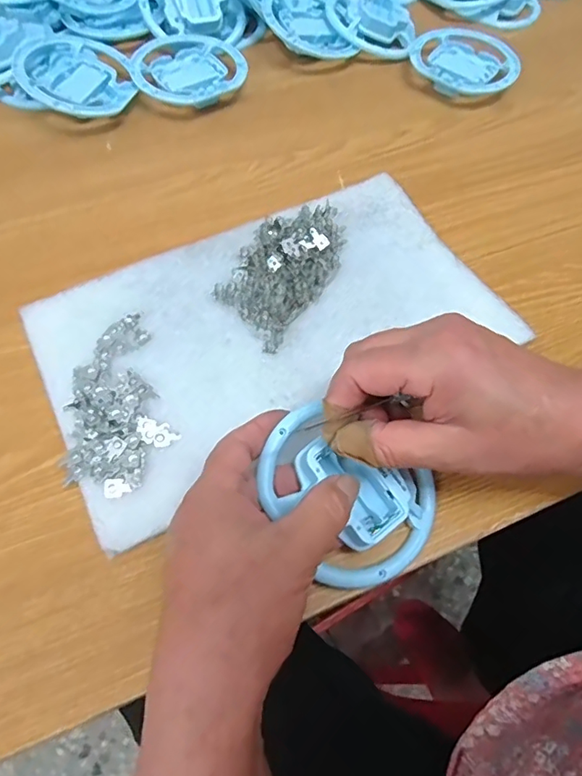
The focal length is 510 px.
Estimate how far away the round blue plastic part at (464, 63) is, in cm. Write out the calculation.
Endpoints: (410, 61), (520, 61)
Actual span ≈ 11.0 cm
Apparent span = 520 - 410 = 110 px
Depth = focal length × actual span / apparent span = 510 × 11.0 / 110 = 51.0 cm
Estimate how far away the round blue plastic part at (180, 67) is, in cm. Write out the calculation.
Endpoints: (129, 64), (247, 77)
Actual span ≈ 11.2 cm
Apparent span = √((247 - 129)² + (77 - 64)²) = 119 px
Depth = focal length × actual span / apparent span = 510 × 11.2 / 119 = 48.0 cm
